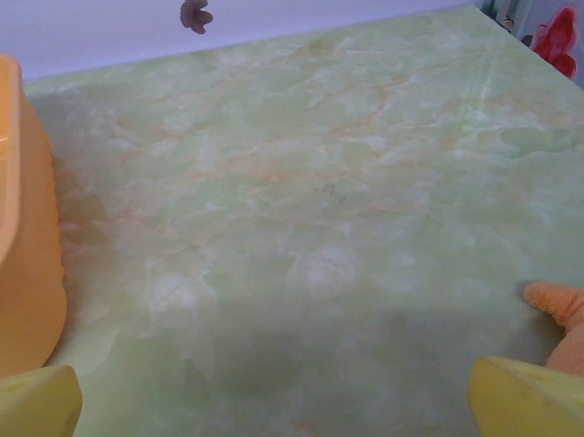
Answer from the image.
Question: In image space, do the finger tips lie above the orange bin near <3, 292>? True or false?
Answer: false

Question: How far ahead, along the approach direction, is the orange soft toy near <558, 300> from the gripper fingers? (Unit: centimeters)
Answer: approx. 6.1cm

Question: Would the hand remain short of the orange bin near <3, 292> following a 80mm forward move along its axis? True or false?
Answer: false

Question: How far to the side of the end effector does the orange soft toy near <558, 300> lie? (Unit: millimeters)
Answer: right 117mm

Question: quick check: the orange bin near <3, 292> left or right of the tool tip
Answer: left

